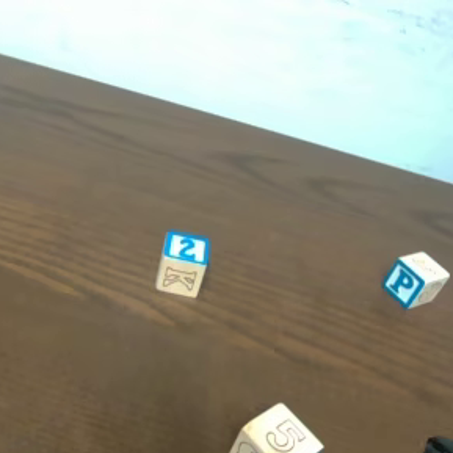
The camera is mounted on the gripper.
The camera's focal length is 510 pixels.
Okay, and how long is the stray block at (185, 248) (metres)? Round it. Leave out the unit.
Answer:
0.04
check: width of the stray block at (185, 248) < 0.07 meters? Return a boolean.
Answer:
true
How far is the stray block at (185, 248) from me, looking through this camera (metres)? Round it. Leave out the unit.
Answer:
0.33
